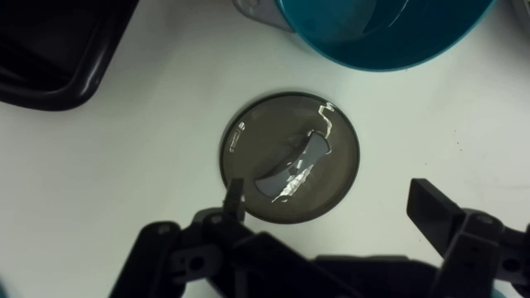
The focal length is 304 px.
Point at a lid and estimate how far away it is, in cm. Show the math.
Pixel: (266, 136)
Opposite edges: (246, 106), (334, 207)
Size in pixels = sqrt((334 - 246)**2 + (207 - 106)**2) = 134 px
True size ~ 11.5 cm
Distance = focal length * true size / size in pixels = 304 * 11.5 / 134 = 26.1 cm
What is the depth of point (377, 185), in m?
0.264
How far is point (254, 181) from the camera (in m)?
0.247
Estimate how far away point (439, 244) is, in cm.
13.2
